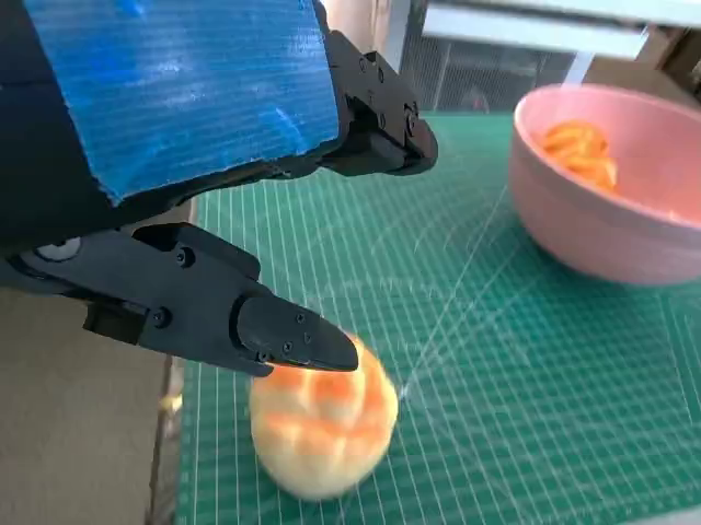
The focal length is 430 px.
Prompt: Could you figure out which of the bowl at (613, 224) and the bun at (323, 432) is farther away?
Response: the bowl

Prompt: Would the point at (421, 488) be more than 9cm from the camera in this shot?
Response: yes

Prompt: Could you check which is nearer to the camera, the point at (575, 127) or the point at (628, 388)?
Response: the point at (628, 388)

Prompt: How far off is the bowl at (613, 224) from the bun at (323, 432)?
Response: 19.8cm

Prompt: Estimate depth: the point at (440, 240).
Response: 35.0cm

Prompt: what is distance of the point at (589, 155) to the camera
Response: 33.0cm

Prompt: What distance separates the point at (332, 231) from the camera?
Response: 34.2cm

